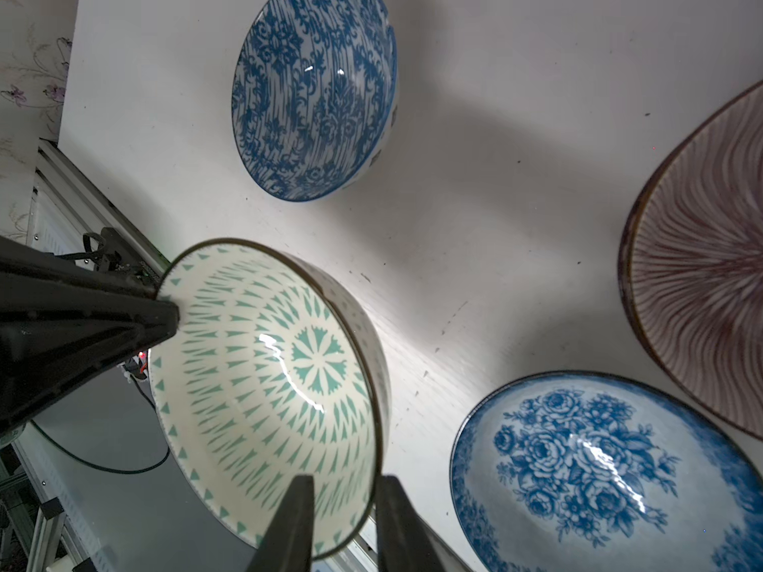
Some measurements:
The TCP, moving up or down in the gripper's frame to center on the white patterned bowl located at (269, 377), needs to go 2.2 cm down.
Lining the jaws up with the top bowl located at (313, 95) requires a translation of 1.9 cm left and 10.2 cm up.
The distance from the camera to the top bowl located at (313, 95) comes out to 24.0 cm.
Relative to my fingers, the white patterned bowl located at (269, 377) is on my left.
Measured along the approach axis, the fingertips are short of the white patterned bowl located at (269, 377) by 7.6 cm.
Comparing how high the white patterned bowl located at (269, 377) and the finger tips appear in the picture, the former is higher.
